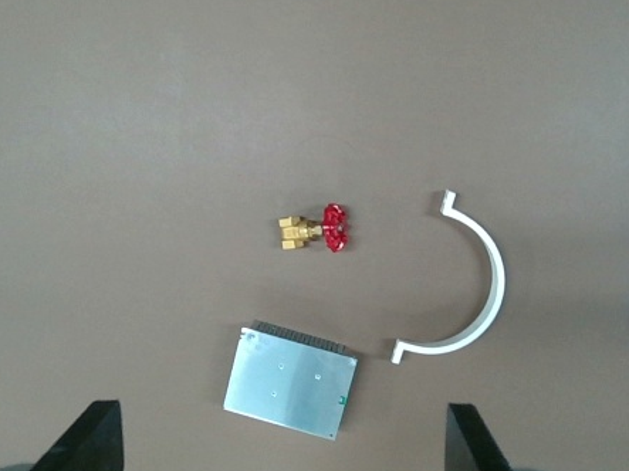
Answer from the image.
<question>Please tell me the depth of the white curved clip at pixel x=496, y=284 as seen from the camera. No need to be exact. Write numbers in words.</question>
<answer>fifty-nine centimetres</answer>
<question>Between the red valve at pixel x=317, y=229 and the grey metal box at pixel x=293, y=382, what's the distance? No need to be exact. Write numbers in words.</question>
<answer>seventeen centimetres</answer>
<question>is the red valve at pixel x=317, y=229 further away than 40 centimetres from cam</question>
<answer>yes</answer>
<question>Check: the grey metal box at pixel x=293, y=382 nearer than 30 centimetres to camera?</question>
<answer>no</answer>
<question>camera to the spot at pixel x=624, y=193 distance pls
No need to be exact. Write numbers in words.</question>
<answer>fifty-nine centimetres</answer>
